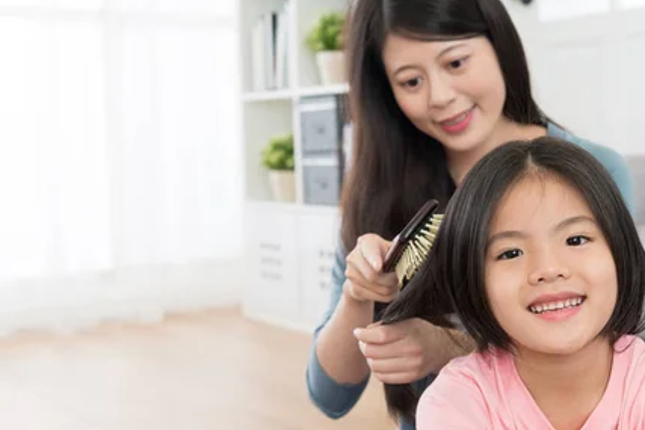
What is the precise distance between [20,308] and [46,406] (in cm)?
129

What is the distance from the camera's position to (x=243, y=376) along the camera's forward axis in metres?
3.29

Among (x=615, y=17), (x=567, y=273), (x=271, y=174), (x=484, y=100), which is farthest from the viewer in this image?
(x=271, y=174)

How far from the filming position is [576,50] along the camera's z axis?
369 centimetres

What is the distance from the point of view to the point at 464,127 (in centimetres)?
151

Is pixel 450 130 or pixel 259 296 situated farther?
pixel 259 296

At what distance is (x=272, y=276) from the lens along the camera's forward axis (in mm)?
4199

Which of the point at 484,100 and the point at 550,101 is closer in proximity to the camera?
the point at 484,100

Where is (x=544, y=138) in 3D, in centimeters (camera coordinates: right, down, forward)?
(23, -8, 116)

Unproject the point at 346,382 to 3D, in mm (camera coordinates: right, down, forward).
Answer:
(32, 221, 1507)

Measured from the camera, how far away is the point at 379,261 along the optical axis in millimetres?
1233

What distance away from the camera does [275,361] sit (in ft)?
11.5

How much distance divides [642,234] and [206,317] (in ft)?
7.65

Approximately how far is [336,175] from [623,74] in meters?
0.98

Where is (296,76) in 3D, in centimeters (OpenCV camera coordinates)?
(-9, -49, 398)

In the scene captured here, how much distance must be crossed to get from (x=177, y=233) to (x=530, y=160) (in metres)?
3.51

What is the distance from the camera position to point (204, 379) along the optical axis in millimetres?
3267

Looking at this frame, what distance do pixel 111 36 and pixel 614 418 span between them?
3541mm

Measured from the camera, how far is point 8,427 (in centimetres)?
281

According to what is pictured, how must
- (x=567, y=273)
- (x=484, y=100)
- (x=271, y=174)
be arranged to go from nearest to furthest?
(x=567, y=273)
(x=484, y=100)
(x=271, y=174)

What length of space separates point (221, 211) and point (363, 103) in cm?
307

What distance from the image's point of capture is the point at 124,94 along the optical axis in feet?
14.4

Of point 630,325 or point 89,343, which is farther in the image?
point 89,343
